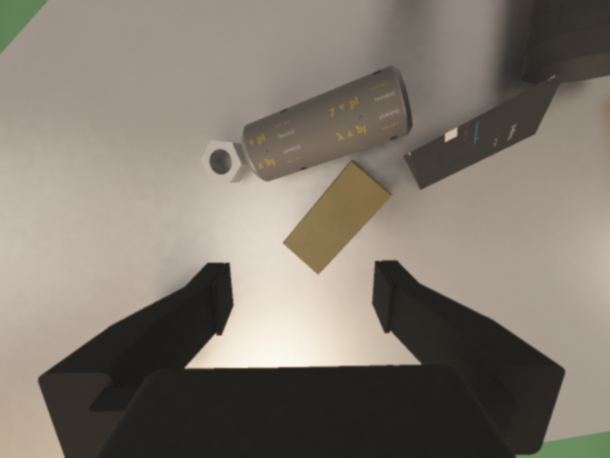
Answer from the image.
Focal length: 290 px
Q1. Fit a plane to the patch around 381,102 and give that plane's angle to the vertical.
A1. 87 degrees

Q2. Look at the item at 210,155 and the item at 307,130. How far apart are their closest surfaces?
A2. 0.7 inches

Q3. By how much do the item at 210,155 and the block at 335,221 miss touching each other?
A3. 3.0 inches

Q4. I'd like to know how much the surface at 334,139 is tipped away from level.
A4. 32 degrees

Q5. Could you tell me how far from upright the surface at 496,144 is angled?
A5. 27 degrees

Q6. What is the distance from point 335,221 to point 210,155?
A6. 5.5 inches

